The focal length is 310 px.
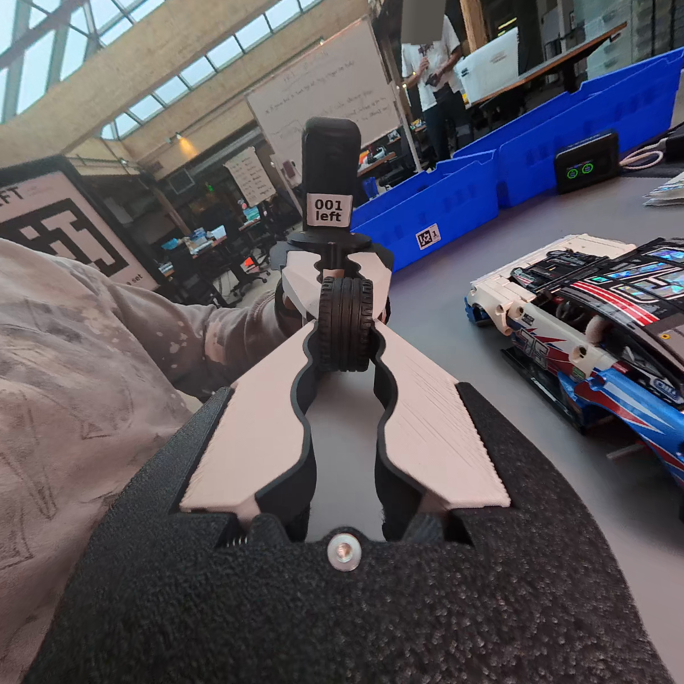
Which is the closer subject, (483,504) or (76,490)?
(483,504)

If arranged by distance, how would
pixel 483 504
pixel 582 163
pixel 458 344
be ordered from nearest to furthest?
1. pixel 483 504
2. pixel 458 344
3. pixel 582 163

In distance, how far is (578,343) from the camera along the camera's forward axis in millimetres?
182

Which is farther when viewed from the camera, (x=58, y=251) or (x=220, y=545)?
(x=58, y=251)

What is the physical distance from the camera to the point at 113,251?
69.0 cm

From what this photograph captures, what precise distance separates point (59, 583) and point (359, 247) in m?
0.279

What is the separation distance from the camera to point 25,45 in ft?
13.967

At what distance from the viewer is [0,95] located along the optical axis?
14.660 feet

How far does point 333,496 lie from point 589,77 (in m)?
6.640

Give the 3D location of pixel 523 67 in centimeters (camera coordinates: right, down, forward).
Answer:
(229.3, -344.0, 399.0)

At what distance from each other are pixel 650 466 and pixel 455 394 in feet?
0.496

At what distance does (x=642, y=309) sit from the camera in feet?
0.501

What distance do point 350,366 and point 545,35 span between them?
684.3 cm

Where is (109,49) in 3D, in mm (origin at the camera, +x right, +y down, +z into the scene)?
(-3048, -3819, 4308)

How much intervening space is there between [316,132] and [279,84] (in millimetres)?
2420

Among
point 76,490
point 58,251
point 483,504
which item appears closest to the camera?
point 483,504

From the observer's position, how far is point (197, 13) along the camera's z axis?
4.217 m

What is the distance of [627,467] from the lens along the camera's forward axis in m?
0.159

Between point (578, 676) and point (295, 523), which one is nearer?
point (578, 676)

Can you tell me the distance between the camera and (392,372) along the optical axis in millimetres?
98

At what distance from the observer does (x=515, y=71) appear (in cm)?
351.2

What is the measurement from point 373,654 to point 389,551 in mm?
13

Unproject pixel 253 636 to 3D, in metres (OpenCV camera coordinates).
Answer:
(-0.012, 0.041, 0.041)
